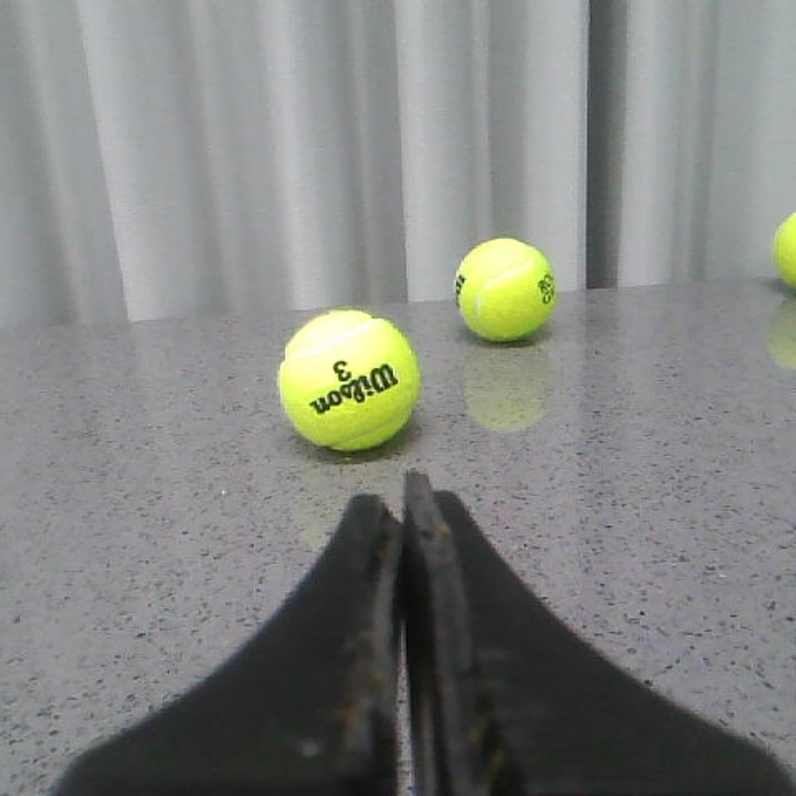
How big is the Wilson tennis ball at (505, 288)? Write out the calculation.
Real span ≈ 6.7 cm
Edge pixels: (505, 239), (505, 340)
Apparent span = 340 - 239 = 101 px
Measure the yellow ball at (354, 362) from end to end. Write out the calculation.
Real span ≈ 6.6 cm
Edge pixels: (326, 447), (370, 315)
Apparent span = √((370 - 326)² + (447 - 315)²) = 139 px
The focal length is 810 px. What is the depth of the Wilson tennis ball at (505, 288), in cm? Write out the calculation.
Distance = focal length · real span / apparent span = 810 · 6.7 / 101 = 53.7 cm
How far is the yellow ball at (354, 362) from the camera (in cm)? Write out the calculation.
Distance = focal length · real span / apparent span = 810 · 6.6 / 139 = 38.5 cm
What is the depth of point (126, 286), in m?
0.660
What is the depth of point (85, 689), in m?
0.250
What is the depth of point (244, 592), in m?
0.292
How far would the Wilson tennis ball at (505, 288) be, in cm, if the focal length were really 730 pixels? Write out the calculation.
Distance = focal length · real span / apparent span = 730 · 6.7 / 101 = 48.4 cm
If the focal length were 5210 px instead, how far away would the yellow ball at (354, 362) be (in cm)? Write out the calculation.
Distance = focal length · real span / apparent span = 5210 · 6.6 / 139 = 247.4 cm
